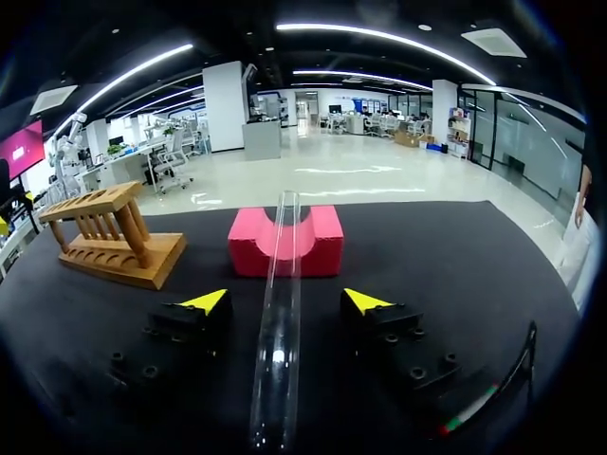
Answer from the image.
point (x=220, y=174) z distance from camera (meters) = 3.09
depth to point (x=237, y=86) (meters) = 3.90
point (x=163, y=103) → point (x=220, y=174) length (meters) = 4.34
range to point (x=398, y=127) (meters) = 4.73
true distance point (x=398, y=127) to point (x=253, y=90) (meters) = 4.24
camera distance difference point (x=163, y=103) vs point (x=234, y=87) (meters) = 0.64
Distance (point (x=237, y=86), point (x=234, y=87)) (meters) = 0.07
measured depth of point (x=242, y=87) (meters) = 3.97
